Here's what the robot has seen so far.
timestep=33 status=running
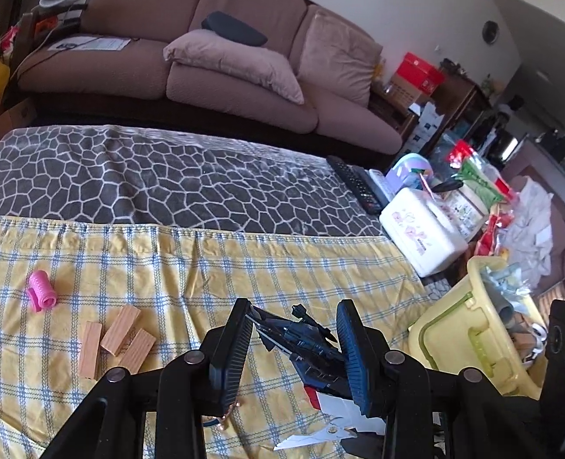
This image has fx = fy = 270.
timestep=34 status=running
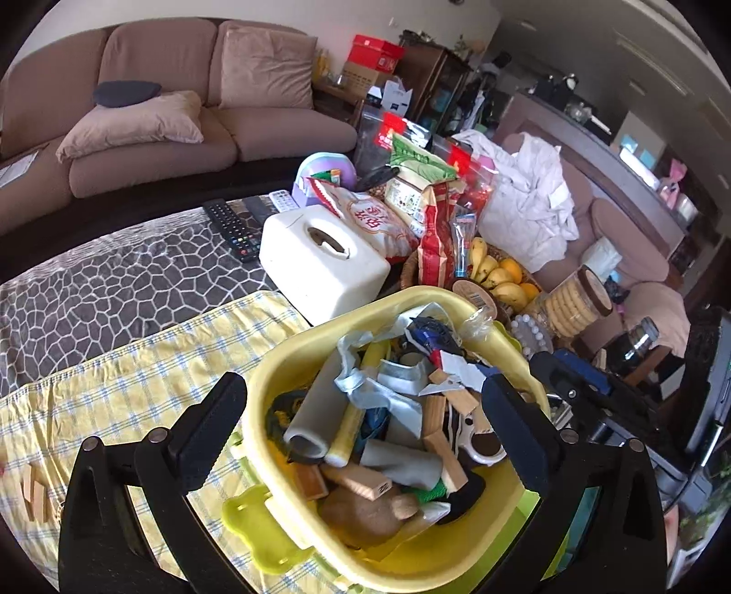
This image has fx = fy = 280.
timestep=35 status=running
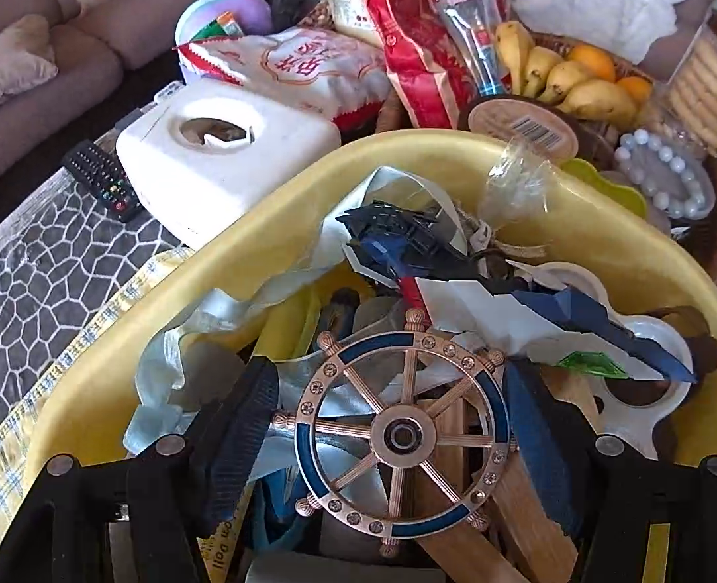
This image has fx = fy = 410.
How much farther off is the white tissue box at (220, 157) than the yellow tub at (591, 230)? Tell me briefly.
Roughly 93 millimeters.
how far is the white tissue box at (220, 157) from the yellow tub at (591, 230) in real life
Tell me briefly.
Around 225 millimeters, point to point.
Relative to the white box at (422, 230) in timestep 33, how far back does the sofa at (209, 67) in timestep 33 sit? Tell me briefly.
315 millimeters.
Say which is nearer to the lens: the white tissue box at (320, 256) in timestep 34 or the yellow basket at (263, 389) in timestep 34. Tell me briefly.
The yellow basket is nearer the lens.
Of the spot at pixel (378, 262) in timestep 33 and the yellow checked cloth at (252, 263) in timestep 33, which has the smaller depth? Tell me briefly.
The yellow checked cloth at (252, 263) in timestep 33 is nearer.
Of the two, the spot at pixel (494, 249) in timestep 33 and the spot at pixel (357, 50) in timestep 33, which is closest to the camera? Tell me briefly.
The spot at pixel (494, 249) in timestep 33 is nearer.
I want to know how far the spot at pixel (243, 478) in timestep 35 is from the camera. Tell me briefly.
I'd estimate 84 millimeters.
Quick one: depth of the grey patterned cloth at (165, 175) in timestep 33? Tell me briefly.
360 millimeters, roughly.
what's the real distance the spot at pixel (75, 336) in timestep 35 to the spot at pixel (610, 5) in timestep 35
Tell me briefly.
It comes to 1225 millimeters.
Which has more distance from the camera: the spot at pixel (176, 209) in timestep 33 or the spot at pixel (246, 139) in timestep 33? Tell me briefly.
Probably the spot at pixel (246, 139) in timestep 33.
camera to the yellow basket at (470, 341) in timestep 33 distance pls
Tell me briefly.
It's about 199 millimeters away.
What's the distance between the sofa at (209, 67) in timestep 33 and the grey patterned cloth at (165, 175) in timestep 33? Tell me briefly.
That's roughly 625 millimeters.
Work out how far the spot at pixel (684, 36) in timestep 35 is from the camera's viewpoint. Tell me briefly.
Depth: 694 millimeters.
